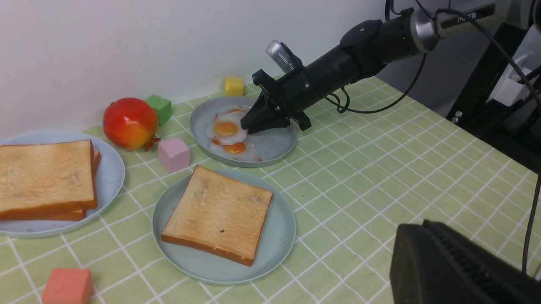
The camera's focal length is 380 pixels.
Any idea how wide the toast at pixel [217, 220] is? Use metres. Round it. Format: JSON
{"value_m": 0.11}
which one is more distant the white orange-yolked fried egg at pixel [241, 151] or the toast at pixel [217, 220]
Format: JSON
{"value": "white orange-yolked fried egg"}
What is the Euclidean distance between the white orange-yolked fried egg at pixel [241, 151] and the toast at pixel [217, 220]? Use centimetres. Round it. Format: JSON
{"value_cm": 19}
